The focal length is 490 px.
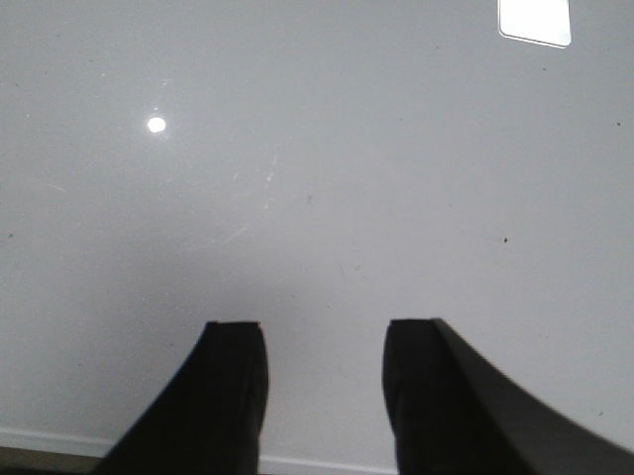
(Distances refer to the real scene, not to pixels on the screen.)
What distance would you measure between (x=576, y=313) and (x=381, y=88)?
0.226m

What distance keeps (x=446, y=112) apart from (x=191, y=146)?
8.13 inches

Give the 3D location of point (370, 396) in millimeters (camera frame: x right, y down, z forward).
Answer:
(37, 109, 315)

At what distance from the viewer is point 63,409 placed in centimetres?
29.0

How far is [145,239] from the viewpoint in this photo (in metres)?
0.332

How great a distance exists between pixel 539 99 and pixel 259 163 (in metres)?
0.248

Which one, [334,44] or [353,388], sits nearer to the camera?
[353,388]

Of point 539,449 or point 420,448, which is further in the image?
point 420,448

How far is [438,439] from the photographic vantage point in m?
0.083

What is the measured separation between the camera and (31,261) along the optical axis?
1.043 ft

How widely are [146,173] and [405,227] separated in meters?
0.192

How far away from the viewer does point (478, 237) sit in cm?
36.6

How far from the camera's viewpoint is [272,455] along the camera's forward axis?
0.295 meters

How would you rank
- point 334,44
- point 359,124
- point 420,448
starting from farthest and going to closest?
point 334,44, point 359,124, point 420,448

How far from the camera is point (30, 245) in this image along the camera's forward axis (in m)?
0.321

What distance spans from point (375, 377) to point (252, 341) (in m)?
0.239

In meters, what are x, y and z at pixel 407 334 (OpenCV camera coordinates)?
(0.020, 0.023, 0.102)

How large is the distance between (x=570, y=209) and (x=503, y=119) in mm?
90

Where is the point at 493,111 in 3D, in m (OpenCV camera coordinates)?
(0.150, -0.096, 0.409)

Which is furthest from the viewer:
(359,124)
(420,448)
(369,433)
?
(359,124)

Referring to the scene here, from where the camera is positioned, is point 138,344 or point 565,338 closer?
point 138,344

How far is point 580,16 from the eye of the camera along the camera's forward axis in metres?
0.463

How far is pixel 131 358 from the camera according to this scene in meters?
0.305
